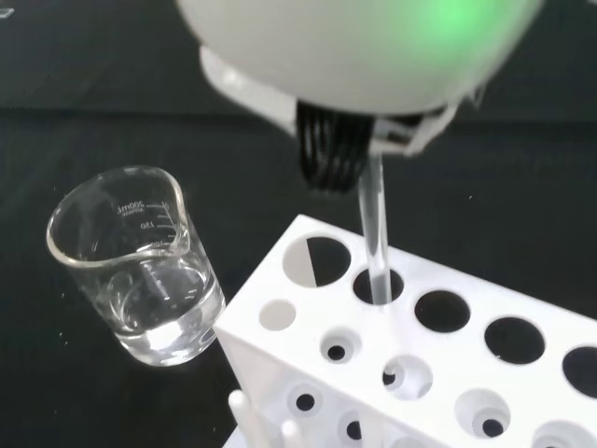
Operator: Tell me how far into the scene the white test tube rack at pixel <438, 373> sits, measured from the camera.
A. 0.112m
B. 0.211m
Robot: B
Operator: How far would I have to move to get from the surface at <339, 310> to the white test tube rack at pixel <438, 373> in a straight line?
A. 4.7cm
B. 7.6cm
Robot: A
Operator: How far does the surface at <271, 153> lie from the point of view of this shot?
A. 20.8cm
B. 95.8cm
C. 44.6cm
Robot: C
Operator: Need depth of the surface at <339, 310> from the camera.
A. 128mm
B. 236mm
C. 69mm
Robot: B
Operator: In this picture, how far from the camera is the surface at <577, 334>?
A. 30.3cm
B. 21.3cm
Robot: B
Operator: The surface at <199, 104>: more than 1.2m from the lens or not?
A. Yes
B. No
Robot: B
